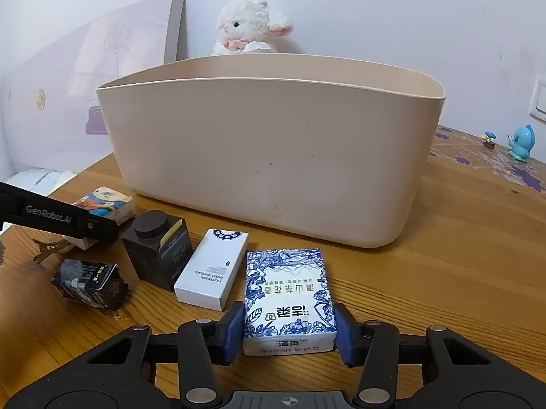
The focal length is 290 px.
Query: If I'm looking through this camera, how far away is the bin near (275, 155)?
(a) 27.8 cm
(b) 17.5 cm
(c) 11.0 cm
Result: b
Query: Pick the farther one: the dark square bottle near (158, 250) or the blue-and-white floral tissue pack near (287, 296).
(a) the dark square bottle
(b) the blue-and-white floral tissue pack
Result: a
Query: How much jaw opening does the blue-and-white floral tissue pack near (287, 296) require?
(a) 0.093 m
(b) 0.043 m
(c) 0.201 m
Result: b
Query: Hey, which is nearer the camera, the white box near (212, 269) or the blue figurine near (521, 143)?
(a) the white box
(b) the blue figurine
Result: a
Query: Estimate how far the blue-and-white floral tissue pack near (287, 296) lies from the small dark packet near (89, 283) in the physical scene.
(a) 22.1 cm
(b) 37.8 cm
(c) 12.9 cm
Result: c
